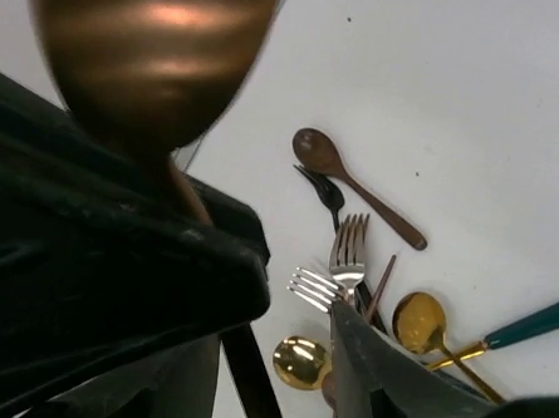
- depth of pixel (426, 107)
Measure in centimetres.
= 39.8
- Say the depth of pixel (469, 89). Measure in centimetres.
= 38.0
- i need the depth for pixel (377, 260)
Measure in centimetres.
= 38.0
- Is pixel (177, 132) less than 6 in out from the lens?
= yes
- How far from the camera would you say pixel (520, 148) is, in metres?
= 0.340
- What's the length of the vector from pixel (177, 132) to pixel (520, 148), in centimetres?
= 32.7
